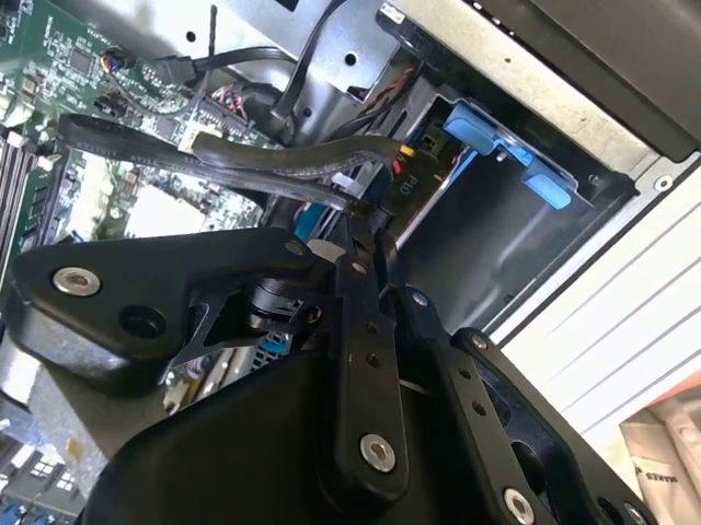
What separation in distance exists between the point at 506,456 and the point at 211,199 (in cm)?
26.8

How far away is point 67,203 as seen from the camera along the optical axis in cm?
30.6

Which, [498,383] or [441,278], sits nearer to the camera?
[498,383]

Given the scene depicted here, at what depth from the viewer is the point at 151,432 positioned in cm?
5.9

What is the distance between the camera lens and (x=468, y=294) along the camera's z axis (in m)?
0.197

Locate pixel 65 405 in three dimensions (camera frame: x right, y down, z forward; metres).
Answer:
(-0.042, 0.021, 0.063)

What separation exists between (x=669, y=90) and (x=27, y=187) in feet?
1.086

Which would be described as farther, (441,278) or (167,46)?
(167,46)

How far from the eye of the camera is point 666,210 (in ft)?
1.009

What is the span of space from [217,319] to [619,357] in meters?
0.391

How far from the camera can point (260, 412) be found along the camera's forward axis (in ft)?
0.228

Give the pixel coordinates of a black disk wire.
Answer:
[374, 209]

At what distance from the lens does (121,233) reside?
1.035ft

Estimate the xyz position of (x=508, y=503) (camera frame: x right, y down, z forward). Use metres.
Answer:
(0.024, 0.036, 0.063)

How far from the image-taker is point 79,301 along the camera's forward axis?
0.218 feet

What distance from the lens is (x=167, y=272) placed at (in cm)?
8.1

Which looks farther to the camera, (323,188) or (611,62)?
(323,188)

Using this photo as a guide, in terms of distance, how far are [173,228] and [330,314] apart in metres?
0.239
